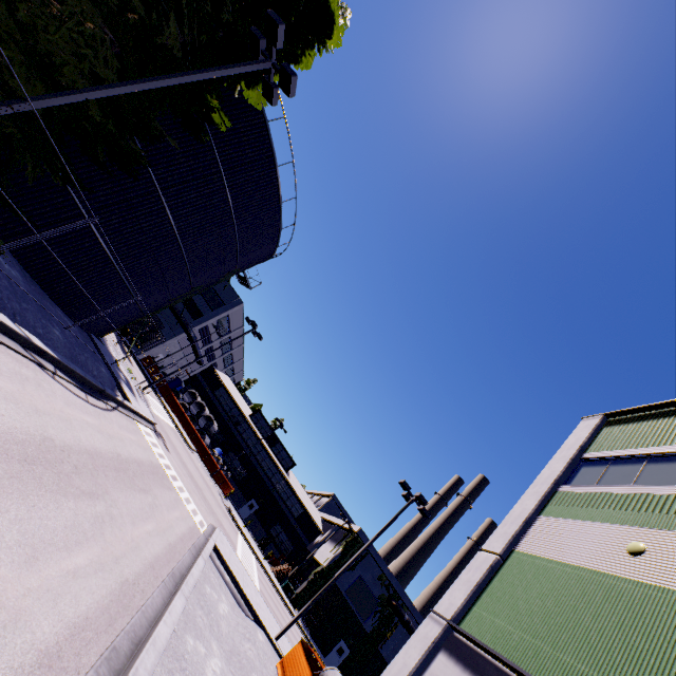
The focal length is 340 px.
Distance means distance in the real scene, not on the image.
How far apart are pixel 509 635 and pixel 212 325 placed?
4477 centimetres

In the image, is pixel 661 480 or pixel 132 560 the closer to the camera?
pixel 132 560

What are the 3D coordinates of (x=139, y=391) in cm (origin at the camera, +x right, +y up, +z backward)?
(-1468, -395, -2505)

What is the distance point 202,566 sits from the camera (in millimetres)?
11352

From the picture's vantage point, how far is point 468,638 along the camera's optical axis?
860 cm

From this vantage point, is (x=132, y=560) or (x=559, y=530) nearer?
(x=132, y=560)

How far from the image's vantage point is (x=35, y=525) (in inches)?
201

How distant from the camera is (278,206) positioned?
19812 mm

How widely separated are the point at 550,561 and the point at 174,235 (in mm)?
19406

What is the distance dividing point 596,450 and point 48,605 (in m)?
15.3

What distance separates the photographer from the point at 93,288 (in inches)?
630

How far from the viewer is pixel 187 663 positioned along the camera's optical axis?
24.8ft

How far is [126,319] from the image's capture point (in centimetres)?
1984

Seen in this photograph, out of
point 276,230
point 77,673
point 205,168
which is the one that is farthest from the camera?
point 276,230

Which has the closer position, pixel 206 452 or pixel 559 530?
pixel 559 530

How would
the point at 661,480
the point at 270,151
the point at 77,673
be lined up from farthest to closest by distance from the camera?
the point at 270,151 → the point at 661,480 → the point at 77,673

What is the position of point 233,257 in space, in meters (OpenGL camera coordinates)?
(-6.41, 4.98, -20.83)

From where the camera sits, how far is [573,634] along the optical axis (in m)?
7.15

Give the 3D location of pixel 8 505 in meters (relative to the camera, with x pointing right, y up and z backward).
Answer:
(-4.70, -2.39, -4.83)

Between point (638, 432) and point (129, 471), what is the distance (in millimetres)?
17244

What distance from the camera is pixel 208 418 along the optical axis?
153 ft

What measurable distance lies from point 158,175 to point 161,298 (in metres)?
7.37

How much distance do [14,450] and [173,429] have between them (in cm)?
3033
